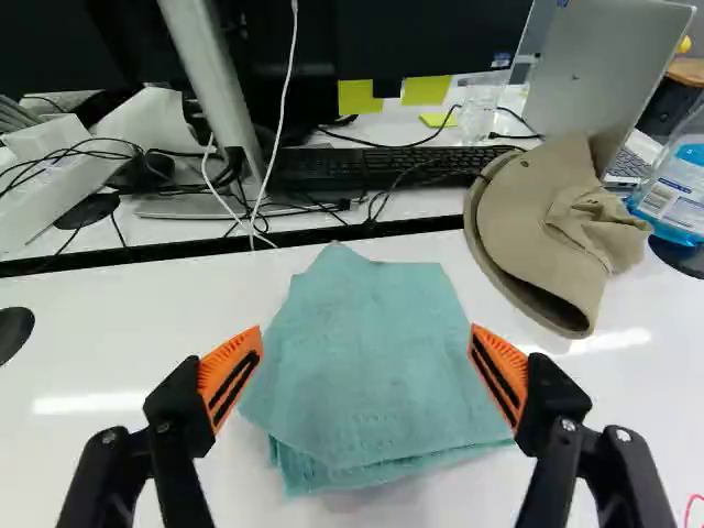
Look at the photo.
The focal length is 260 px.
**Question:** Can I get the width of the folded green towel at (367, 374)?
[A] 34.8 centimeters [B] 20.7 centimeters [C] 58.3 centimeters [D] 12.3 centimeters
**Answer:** B

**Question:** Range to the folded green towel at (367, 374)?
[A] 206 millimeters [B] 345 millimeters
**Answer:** A

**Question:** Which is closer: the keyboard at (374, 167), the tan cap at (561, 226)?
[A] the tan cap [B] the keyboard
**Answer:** A

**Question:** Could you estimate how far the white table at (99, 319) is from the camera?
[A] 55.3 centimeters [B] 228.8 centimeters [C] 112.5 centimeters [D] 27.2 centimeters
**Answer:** D

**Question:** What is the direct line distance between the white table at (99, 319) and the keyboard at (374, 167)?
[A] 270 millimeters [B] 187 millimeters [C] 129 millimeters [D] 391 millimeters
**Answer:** D

